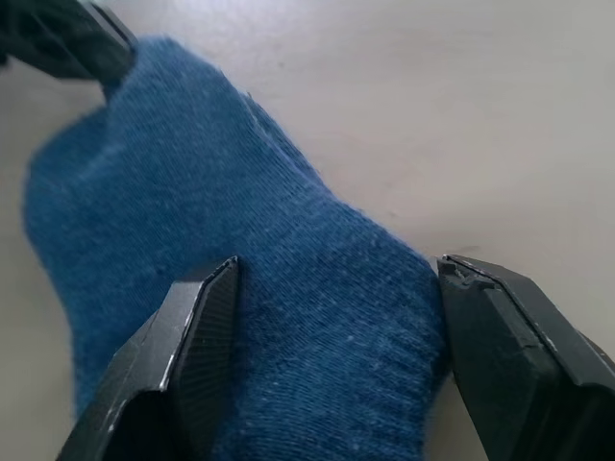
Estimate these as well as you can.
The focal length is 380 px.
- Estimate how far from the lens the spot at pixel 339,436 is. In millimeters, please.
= 76
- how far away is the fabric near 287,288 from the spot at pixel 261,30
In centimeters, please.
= 14.3
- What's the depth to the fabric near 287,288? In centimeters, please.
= 9.5
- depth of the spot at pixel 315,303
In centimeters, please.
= 9.3
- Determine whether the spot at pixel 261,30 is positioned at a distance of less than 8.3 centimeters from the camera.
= no
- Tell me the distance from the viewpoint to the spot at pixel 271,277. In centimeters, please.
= 9.7
